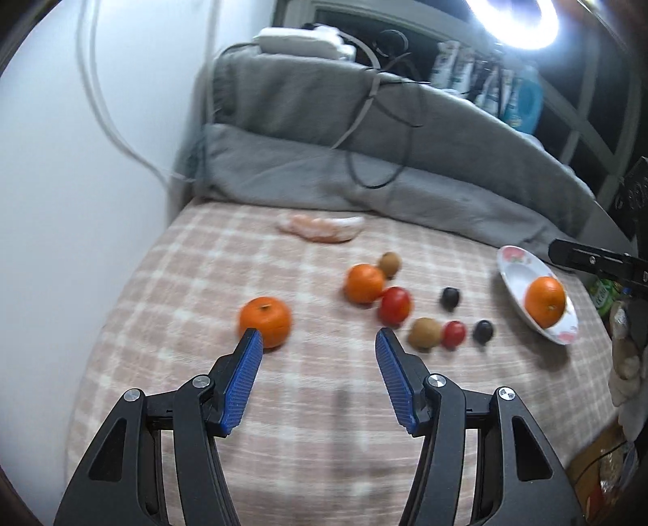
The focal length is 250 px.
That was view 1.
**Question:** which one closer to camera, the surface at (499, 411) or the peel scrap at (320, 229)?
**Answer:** The surface at (499, 411)

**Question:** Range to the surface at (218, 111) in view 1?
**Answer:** About 11.1 in

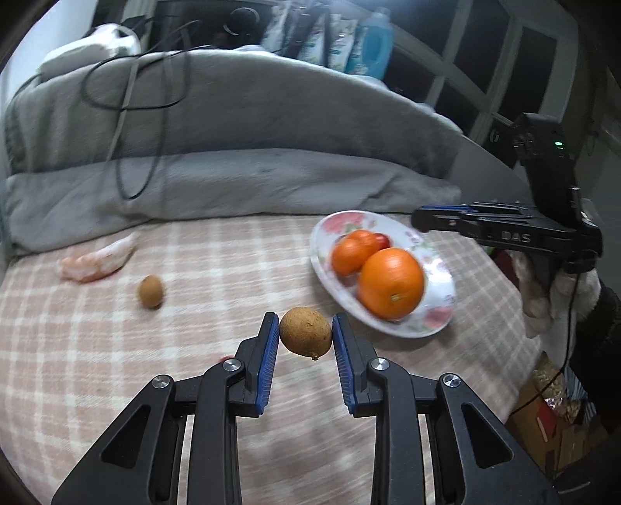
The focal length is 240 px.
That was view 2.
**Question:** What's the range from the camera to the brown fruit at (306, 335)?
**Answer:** About 4.6 in

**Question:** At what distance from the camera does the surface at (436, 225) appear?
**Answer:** About 7.1 in

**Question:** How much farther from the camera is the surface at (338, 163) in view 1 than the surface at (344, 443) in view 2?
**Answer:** 7.1 in

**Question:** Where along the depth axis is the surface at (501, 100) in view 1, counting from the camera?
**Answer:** About 18.5 in

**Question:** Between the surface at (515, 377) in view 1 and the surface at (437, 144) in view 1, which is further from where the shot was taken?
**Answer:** The surface at (437, 144) in view 1

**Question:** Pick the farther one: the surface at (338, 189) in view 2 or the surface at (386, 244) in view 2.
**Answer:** The surface at (338, 189) in view 2

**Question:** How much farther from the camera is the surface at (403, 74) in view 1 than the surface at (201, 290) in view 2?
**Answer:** 2.2 in

